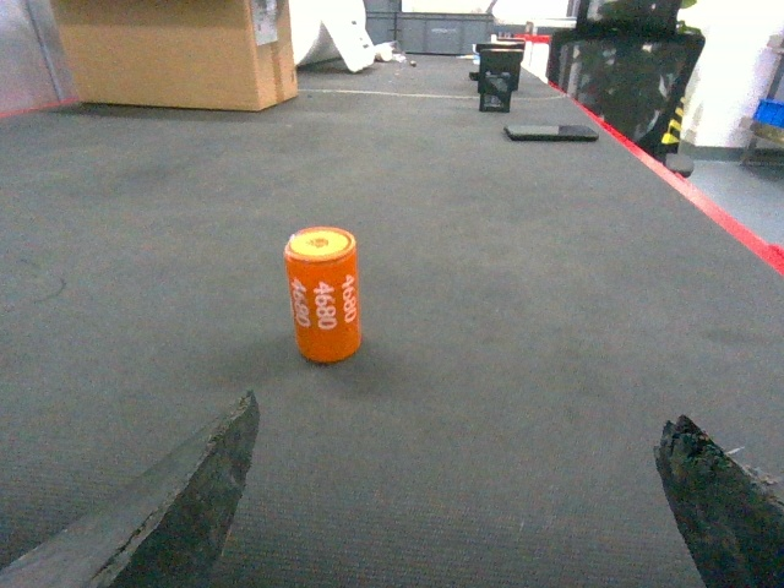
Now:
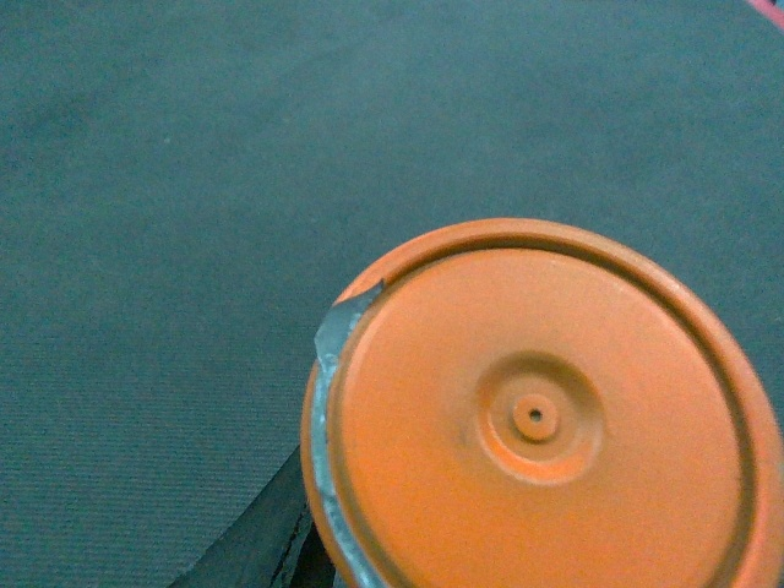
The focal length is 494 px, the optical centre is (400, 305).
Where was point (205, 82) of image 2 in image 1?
[250, 165]
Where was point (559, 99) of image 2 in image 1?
[484, 186]
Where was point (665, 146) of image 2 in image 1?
[546, 209]
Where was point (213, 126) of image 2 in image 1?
[252, 184]
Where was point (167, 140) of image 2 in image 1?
[221, 188]
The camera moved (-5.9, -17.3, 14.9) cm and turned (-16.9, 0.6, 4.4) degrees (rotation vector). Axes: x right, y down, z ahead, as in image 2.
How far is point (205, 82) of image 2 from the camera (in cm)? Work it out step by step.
In image 1: (250, 165)
Lens distortion: small
Corrected for the turn = (250, 165) rotated by (16.9, -0.6, -4.4) degrees = (205, 2)
Shift in y = 2 − 82 = -80 px
Pixels from centre = 2 − 305 = -303 px
Depth = (focal length × move down − pixels from centre × move ahead) ÷ shift = (494 × (-17.3) − (-303) × 14.9) ÷ (-80) = (-8546.2 − (-4514.7)) ÷ (-80) = -4031.5 ÷ (-80) = 50.4 cm
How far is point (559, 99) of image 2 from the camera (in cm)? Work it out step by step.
In image 1: (484, 186)
Lens distortion: small
Corrected for the turn = (484, 186) rotated by (16.9, -0.6, -4.4) degrees = (473, 8)
Shift in y = 8 − 99 = -91 px
Pixels from centre = 8 − 305 = -297 px
Depth = (focal length × move down − pixels from centre × move ahead) ÷ shift = (494 × (-17.3) − (-297) × 14.9) ÷ (-91) = (-8546.2 − (-4425.3)) ÷ (-91) = -4120.9 ÷ (-91) = 45.3 cm
